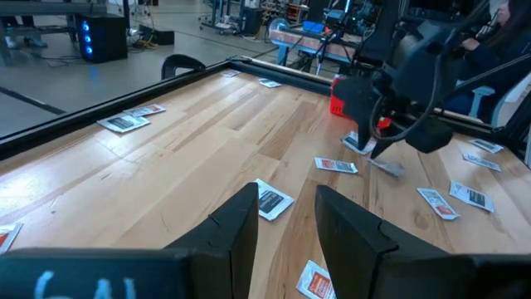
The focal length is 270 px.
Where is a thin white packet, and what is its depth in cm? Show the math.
Location: (430, 194)
Edges: (425, 188), (452, 219)
Size in the image = √((452 − 425)² + (219 − 188)²) = 41 px
Actual size ≈ 5.8 cm
Depth = focal length × actual size / size in the image = 270 × 5.8 / 41 = 38.2 cm
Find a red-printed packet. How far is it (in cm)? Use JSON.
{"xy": [314, 286], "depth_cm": 23.8}
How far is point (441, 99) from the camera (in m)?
0.291
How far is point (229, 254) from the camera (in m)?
0.056
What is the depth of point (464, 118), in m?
0.711
